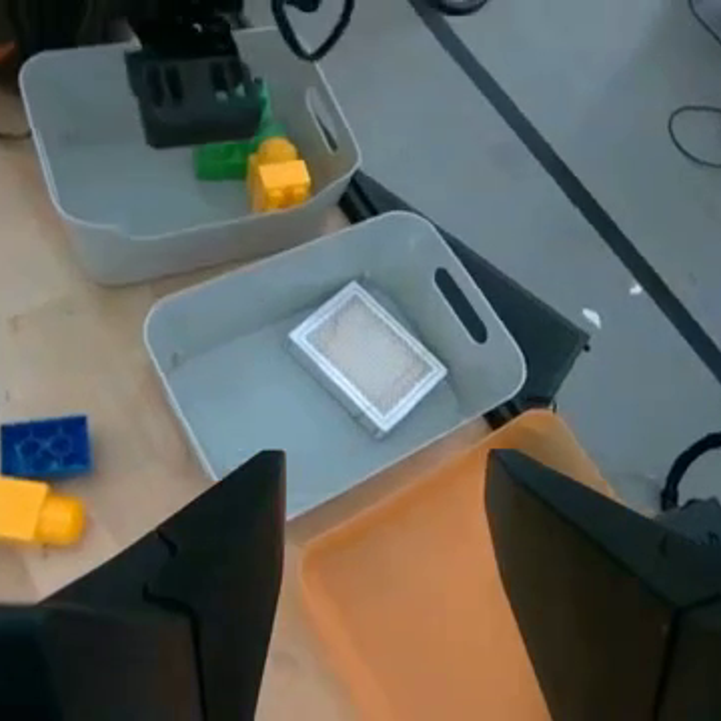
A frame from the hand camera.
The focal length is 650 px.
Query: If every pixel's y were replaced by height minus y, which side would the yellow block at x=19, y=511 land on, left or right? Return JSON.
Result: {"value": "left"}
Query: Which side edge, right or left, could the yellow block at x=19, y=511 reach with the shorter sideways trip? Return JSON.
Result: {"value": "left"}
